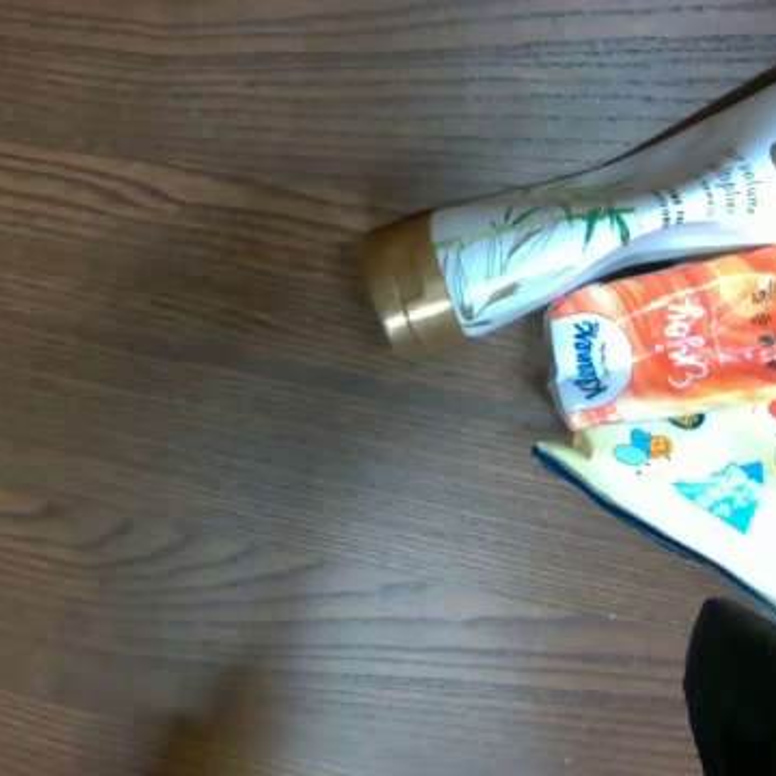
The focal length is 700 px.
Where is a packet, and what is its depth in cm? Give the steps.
Pixel: (677, 341)
Edge pixels: (658, 273), (686, 413)
Size in pixels = √((686 − 658)² + (413 − 273)²) = 143 px
Physical size ≈ 4.8 cm
Depth = focal length × physical size / size in pixels = 700 × 4.8 / 143 = 23.5 cm
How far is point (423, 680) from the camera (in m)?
0.338
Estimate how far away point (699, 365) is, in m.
0.232
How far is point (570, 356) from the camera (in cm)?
24.4
